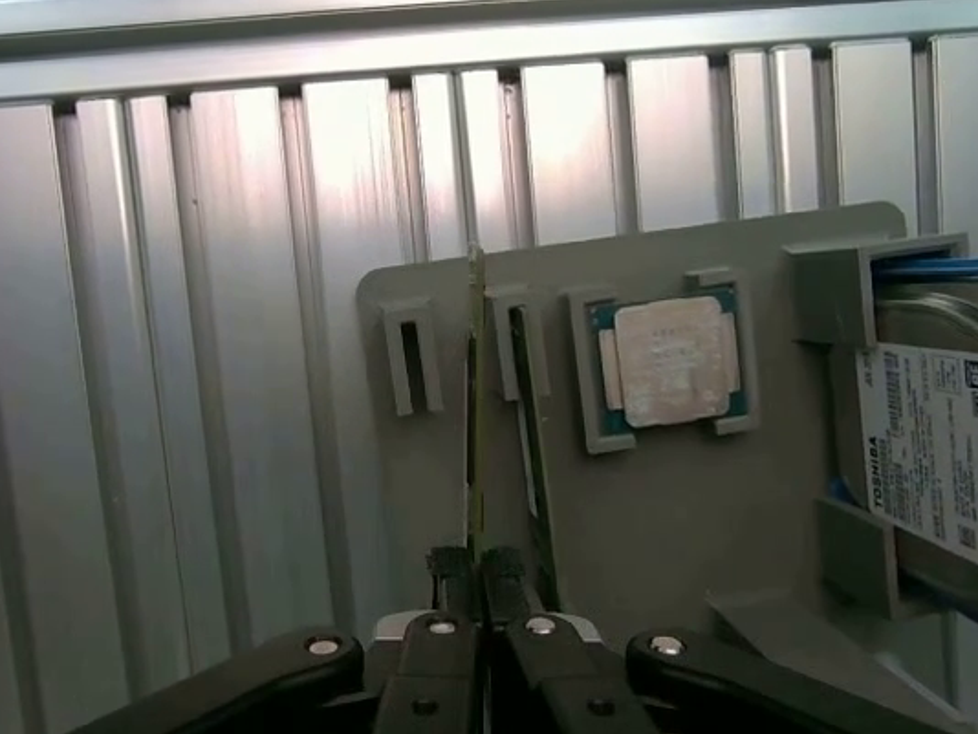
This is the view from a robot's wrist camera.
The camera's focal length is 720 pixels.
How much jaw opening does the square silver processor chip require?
About 1.7 in
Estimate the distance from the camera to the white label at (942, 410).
About 8.1 in
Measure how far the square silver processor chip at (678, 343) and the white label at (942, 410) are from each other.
About 3.1 in
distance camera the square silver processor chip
About 9.9 in
